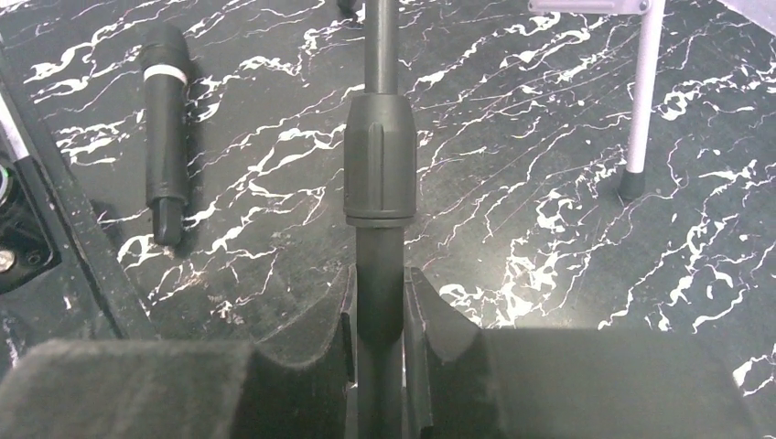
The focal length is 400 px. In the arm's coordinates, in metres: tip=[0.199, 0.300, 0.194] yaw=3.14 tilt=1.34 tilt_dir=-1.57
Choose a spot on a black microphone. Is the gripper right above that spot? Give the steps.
Black microphone: pixel (166, 61)
Spot straight below the gripper: (383, 274)
Gap right in the picture ~ -0.213 m
Gap up in the picture ~ 0.270 m
Picture right, in the arm's axes = (cos(yaw), sin(yaw)) = (cos(3.14), sin(3.14)) = (-1.000, 0.002)
Picture up, in the arm's axes = (-sin(yaw), cos(yaw)) = (-0.002, -1.000)
Move = gap right * picture right + gap up * picture up = -0.213 * (-1.000, 0.002) + 0.270 * (-0.002, -1.000) = (0.212, -0.270) m
Target = tip + move = (0.199, 0.300) + (0.212, -0.270) = (0.411, 0.030) m
Distance to move = sqrt(0.212**2 + (-0.270)**2) = 0.343 m
Lined up (within 0.02 m)? 0.343 >= 0.02, so no
